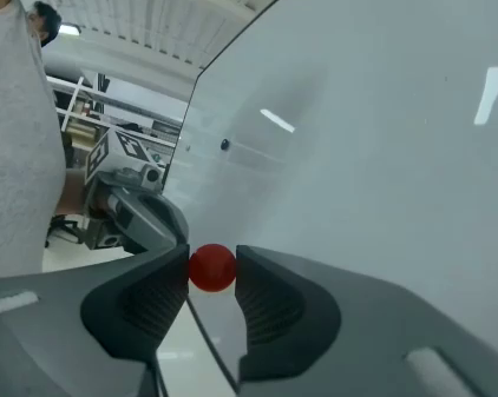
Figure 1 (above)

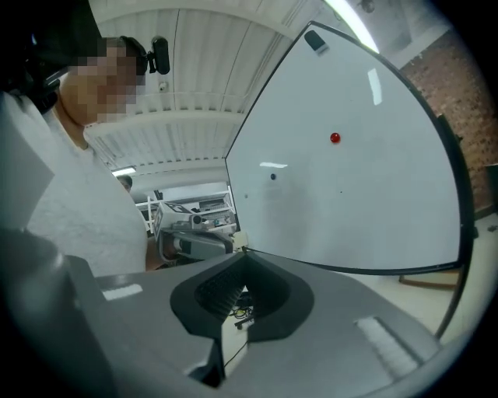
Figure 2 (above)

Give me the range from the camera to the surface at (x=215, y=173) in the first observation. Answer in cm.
46.0 centimetres.
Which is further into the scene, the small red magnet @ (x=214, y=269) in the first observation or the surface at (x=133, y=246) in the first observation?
The surface at (x=133, y=246) in the first observation.
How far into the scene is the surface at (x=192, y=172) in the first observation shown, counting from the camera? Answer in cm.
58.8 centimetres.
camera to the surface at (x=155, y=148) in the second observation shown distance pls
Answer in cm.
224.4 centimetres.
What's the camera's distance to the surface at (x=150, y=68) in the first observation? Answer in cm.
236.2 centimetres.
